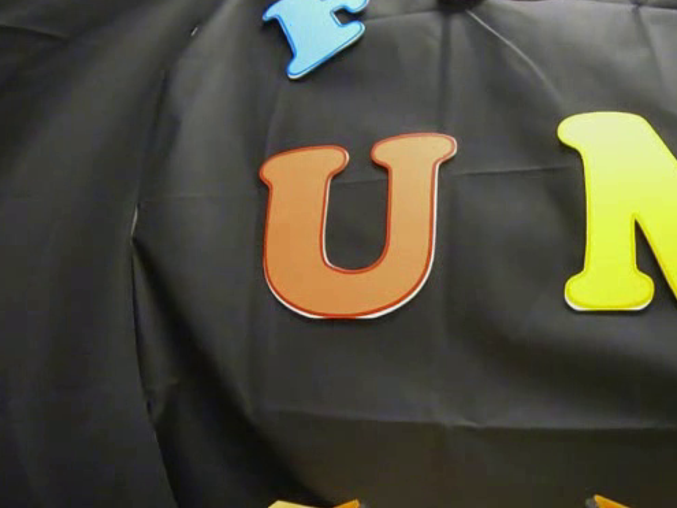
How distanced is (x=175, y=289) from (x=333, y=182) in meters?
0.310

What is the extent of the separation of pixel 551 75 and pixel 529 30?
0.118 meters

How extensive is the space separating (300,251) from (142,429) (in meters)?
0.422

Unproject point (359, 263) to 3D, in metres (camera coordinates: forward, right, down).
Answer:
(0.588, 0.027, 0.014)

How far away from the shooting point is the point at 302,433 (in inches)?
22.49

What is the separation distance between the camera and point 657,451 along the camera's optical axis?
350 millimetres

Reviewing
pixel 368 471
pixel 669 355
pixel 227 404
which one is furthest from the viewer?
pixel 227 404

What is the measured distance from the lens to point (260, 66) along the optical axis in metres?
0.774

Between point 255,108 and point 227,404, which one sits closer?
point 227,404

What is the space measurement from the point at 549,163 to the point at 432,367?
0.327 meters

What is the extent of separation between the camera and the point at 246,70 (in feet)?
2.540

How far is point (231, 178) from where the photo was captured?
0.710m

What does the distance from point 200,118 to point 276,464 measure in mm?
669

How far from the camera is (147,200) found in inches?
28.75

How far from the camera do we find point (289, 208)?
2.150 feet

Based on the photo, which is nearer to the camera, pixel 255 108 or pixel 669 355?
pixel 669 355

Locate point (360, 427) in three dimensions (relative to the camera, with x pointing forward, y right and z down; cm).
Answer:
(53.3, 1.9, 25.4)

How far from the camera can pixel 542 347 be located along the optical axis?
0.445m

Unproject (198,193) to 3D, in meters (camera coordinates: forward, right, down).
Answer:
(0.705, -0.238, -0.119)

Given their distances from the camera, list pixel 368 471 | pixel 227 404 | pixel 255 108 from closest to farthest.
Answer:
1. pixel 368 471
2. pixel 227 404
3. pixel 255 108

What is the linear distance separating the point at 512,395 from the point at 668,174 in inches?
14.42

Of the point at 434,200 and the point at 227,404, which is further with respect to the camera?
the point at 227,404

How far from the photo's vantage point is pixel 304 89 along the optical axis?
0.725 meters
